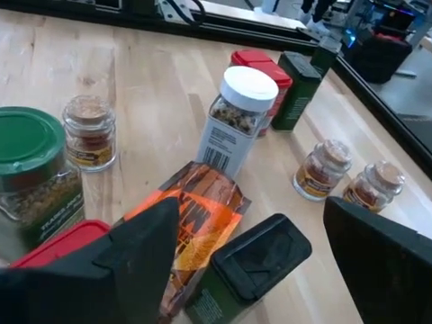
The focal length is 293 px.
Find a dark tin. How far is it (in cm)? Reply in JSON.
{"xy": [249, 264], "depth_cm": 15.3}
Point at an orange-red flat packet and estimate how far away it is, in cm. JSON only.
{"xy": [196, 216], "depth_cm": 23.4}
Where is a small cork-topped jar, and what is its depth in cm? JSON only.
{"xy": [89, 133], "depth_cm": 22.9}
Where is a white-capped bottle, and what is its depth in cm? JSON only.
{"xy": [235, 117], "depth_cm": 23.0}
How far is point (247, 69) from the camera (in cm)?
24.0
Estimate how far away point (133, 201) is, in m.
0.249
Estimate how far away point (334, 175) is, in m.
0.288
